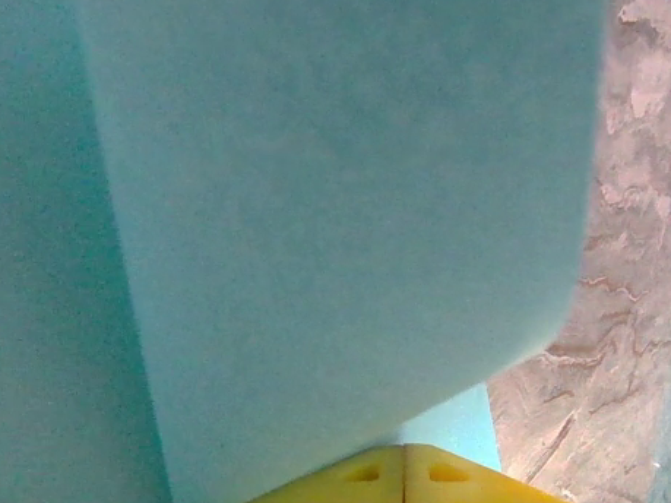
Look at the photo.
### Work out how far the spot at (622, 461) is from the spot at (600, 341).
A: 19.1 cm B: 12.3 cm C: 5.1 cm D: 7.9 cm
D

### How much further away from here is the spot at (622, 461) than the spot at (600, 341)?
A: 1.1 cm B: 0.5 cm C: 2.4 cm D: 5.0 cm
D

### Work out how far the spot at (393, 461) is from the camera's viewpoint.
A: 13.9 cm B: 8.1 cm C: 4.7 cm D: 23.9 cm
B

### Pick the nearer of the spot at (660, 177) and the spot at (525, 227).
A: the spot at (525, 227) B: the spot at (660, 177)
A

